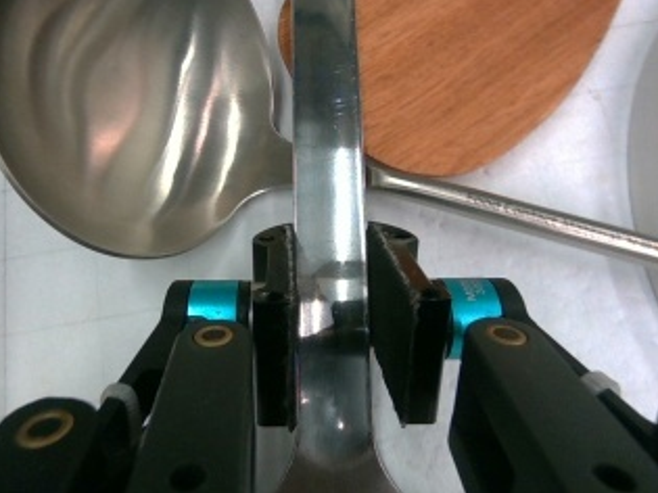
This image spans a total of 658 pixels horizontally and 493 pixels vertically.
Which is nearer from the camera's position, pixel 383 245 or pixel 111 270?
pixel 383 245

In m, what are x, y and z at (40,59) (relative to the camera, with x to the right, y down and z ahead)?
(-0.054, -0.035, 0.079)

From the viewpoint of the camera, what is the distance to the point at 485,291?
7.9 centimetres

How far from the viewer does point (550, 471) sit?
0.162ft

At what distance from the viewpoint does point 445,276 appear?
117 millimetres

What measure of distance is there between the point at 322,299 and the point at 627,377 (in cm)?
7.9

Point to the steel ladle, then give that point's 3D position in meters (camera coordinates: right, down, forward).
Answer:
[124, 122], at (-0.047, -0.029, 0.100)

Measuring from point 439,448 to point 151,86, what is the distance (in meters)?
0.108

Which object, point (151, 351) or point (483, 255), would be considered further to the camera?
point (483, 255)

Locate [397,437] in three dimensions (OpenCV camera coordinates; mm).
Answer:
(15, 44, 106)

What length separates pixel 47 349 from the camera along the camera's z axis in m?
0.105

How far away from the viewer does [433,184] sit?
98mm

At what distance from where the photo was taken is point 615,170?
128 mm

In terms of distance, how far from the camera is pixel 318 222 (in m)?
0.091

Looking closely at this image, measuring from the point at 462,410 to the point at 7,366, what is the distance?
0.104m

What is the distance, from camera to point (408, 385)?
75mm

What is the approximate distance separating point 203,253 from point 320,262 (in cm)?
3.9
